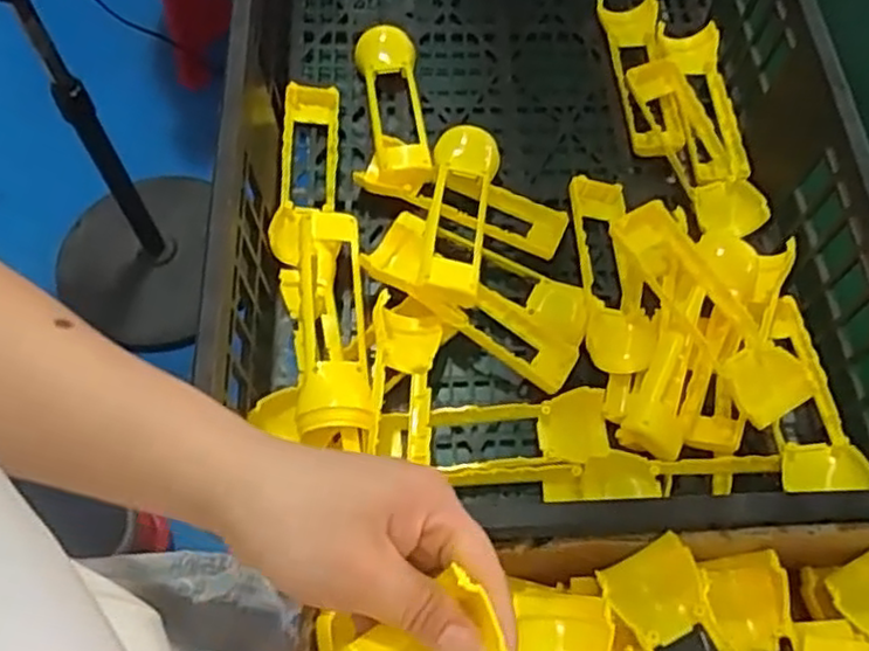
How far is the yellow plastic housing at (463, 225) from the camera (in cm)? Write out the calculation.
Opposite edges: (472, 127), (446, 306)
Real size ≈ 13.6 cm
Apparent size = sqrt((472 - 446)^2 + (306 - 127)^2) = 181 px
Focal length ≈ 780 px
Depth = focal length * real size / apparent size = 780 * 13.6 / 181 = 58.6 cm
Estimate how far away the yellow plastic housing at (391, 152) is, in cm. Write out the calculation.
Opposite edges: (392, 25), (396, 198)
Real size ≈ 14.2 cm
Apparent size = sqrt((396 - 392)^2 + (198 - 25)^2) = 173 px
Depth = focal length * real size / apparent size = 780 * 14.2 / 173 = 64.0 cm
